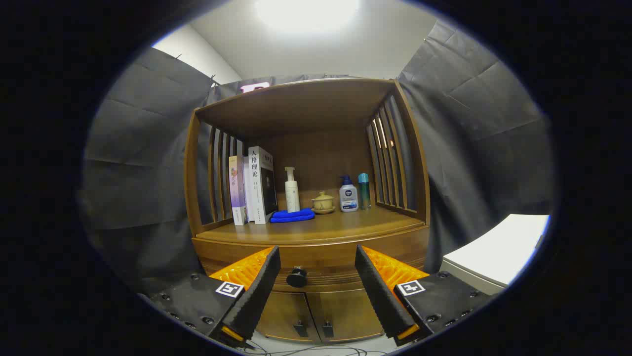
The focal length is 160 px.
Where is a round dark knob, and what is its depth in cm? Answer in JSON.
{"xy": [297, 277], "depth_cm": 22.0}
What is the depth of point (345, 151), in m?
0.639
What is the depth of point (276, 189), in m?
0.630
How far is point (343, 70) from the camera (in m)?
1.801
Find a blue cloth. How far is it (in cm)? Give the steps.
Pixel: (282, 216)
Endpoints: (271, 217), (314, 213)
Span in the image = sqrt((314 - 271)**2 + (217 - 213)**2) = 43 px
Physical span ~ 12.9 cm
Depth = focal length * physical span / span in the image = 160 * 12.9 / 43 = 48.0 cm
